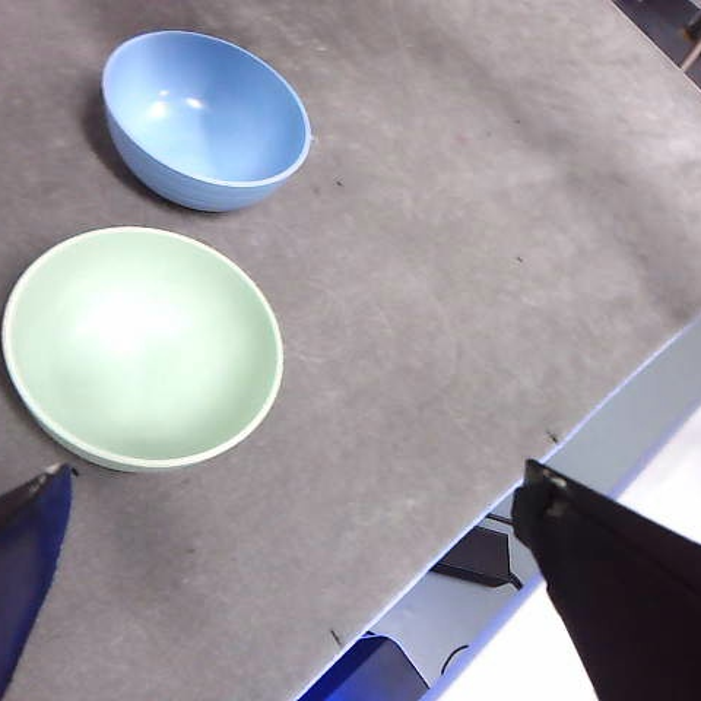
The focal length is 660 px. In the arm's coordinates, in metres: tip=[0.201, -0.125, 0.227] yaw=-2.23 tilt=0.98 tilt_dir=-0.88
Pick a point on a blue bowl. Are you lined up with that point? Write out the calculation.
Blue bowl: at (206, 123)
Where the gripper would land if lowered straight down: (148, 662)
Gap right in the picture ≈ -0.005 m, ignoring height (the point only appears right of the landing spot because of the viewpoint)
Gap up in the picture ≈ 0.356 m
Picture right, in the arm's axes = (cos(yaw), sin(yaw)) = (cos(-2.23), sin(-2.23)) = (-0.612, -0.790)
Picture up, in the arm's axes = (-sin(yaw), cos(yaw)) = (0.790, -0.612)
Move = gap right × picture right + gap up × picture up = -0.005 × (-0.612, -0.790) + 0.356 × (0.790, -0.612) = (0.284, -0.214) m
New position = tip + move = (0.201, -0.125) + (0.284, -0.214) = (0.485, -0.339) m
Distance to move = √(0.284² + (-0.214)²) = 0.356 m
Lined up (within 0.02 m)? 0.356 ≥ 0.02, so no
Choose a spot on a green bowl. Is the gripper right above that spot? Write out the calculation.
Green bowl: at (142, 342)
Where the gripper would land if lowered straight down: (148, 662)
Gap right in the picture ≈ -0.026 m
Gap up in the picture ≈ 0.163 m
Picture right, in the arm's axes = (cos(yaw), sin(yaw)) = (cos(-2.23), sin(-2.23)) = (-0.612, -0.790)
Picture up, in the arm's axes = (-sin(yaw), cos(yaw)) = (0.790, -0.612)
Move = gap right × picture right + gap up × picture up = -0.026 × (-0.612, -0.790) + 0.163 × (0.790, -0.612) = (0.145, -0.079) m
New position = tip + move = (0.201, -0.125) + (0.145, -0.079) = (0.346, -0.204) m
Distance to move = √(0.145² + (-0.079)²) = 0.165 m
Lined up (within 0.02 m)? 0.165 ≥ 0.02, so no
